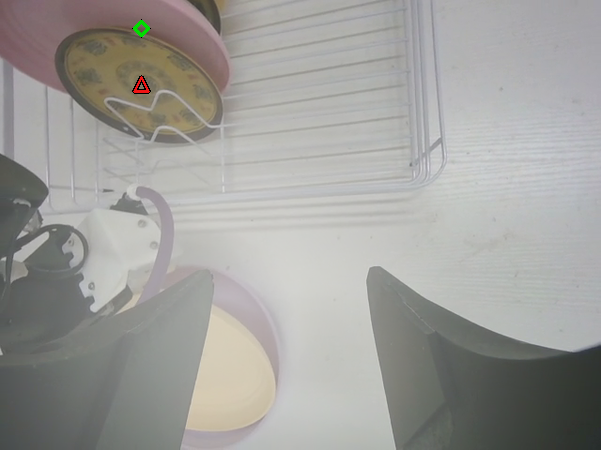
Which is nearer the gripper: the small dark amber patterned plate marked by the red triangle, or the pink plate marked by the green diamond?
the pink plate
